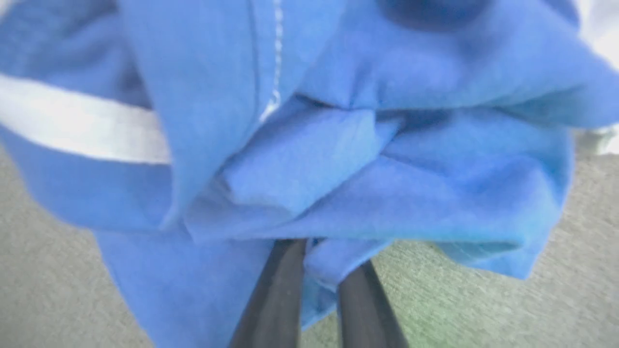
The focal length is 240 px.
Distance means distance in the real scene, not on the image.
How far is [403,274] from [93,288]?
139 millimetres

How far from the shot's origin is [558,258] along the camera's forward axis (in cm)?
9.2

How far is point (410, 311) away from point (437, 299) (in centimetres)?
1.2

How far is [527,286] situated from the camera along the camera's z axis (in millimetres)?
90

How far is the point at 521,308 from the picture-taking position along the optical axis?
0.089 metres

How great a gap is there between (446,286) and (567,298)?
49mm

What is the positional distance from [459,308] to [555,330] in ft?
0.129

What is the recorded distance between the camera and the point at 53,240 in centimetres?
11.2

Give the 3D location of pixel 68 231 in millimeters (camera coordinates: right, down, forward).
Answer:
(-118, 29, 112)

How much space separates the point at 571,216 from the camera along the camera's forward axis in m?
0.095

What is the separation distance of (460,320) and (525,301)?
2.8 centimetres

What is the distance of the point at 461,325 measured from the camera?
0.090 m

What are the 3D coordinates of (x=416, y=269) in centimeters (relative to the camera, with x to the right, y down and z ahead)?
(4.4, 3.9, 9.5)

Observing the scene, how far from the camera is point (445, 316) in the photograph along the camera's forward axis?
91 millimetres

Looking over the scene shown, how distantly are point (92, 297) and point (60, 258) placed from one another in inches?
1.05

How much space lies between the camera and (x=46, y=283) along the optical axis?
0.357 feet

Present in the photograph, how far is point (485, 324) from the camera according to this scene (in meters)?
0.089

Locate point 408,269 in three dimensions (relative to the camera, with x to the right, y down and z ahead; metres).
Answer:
(0.041, 0.039, 0.096)
